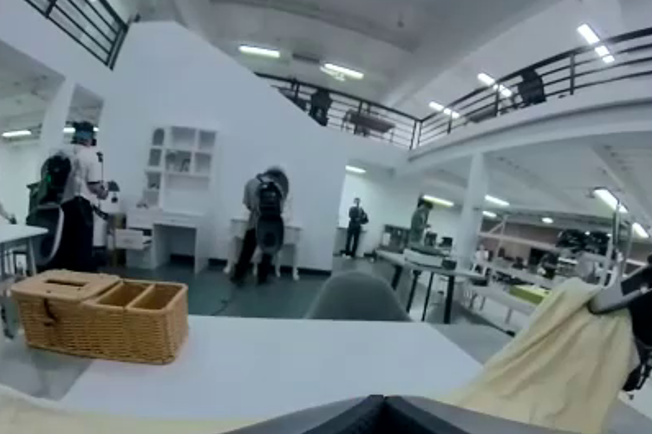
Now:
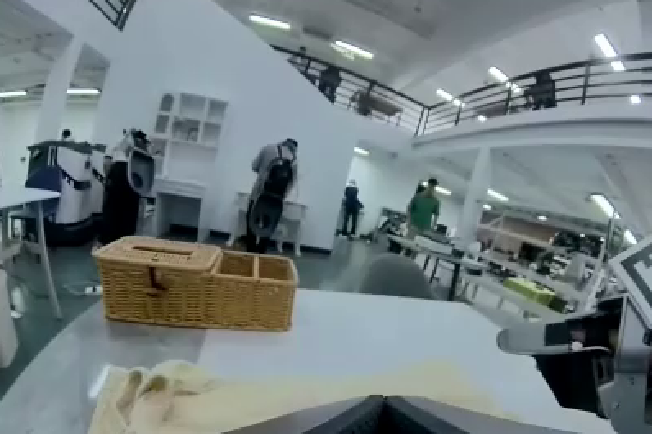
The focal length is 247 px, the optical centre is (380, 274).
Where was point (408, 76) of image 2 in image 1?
[399, 91]
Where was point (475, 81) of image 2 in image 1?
[464, 88]
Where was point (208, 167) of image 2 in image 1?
[203, 197]
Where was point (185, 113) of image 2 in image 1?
[177, 146]
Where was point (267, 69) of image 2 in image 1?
[254, 97]
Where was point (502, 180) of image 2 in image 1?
[500, 185]
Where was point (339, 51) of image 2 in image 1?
[330, 74]
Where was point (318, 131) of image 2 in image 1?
[309, 154]
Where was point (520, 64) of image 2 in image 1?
[506, 65]
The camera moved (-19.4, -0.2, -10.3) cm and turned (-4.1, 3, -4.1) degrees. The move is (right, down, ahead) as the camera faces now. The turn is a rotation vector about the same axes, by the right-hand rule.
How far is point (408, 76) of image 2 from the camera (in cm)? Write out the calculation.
In image 1: (399, 91)
Lens distortion: too large to triangulate
Depth by eye ≈ 631.0 cm
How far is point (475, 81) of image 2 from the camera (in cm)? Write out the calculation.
In image 1: (464, 88)
Lens distortion: too large to triangulate
Depth by eye ≈ 589.2 cm
